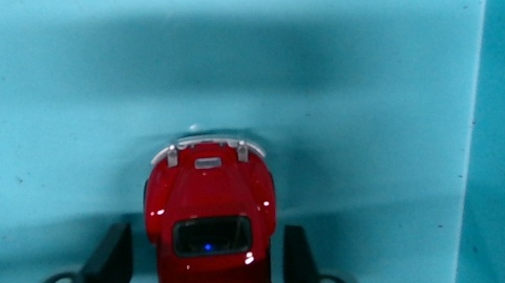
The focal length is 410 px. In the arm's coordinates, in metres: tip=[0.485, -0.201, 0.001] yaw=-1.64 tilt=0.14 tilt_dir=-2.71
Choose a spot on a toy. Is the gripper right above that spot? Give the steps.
Toy: at (210, 235)
Spot straight below the gripper: (209, 246)
Gap right in the image ≈ 0.001 m
Gap up in the image ≈ 0.026 m
Image right, in the arm's axes = (cos(yaw), sin(yaw)) = (cos(-1.64), sin(-1.64)) = (-0.069, -0.998)
Image up, in the arm's axes = (-sin(yaw), cos(yaw)) = (0.998, -0.069)
Move = gap right × image right + gap up × image up = 0.001 × (-0.069, -0.998) + 0.026 × (0.998, -0.069) = (0.026, -0.003) m
Target = tip + move = (0.485, -0.201) + (0.026, -0.003) = (0.511, -0.204) m
Distance to move = √(0.026² + (-0.003)²) = 0.026 m
Lined up (within 0.02 m)? 0.026 ≥ 0.02, so no
